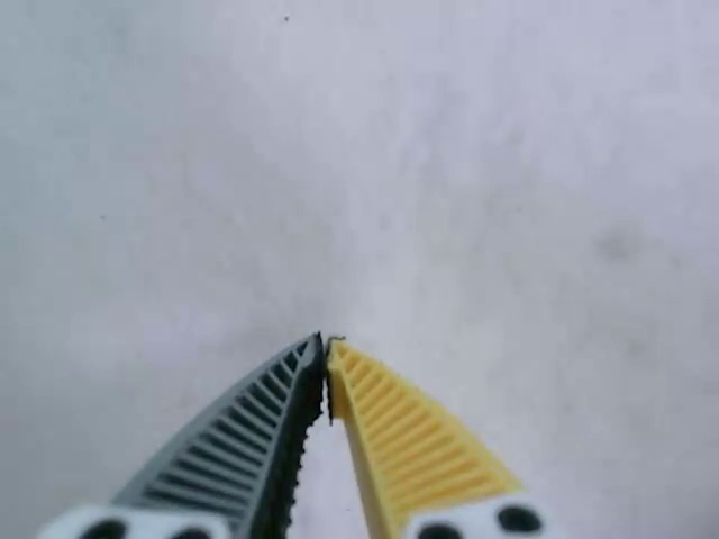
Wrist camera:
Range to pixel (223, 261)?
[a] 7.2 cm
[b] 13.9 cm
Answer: b
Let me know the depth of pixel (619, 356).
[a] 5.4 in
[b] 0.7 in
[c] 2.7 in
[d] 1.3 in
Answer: a
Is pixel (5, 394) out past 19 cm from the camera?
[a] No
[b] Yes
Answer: a
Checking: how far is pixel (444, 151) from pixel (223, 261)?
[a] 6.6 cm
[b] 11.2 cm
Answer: a
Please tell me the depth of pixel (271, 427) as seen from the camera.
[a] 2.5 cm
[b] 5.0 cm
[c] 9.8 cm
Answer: c
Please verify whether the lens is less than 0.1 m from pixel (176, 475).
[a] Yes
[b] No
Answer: a
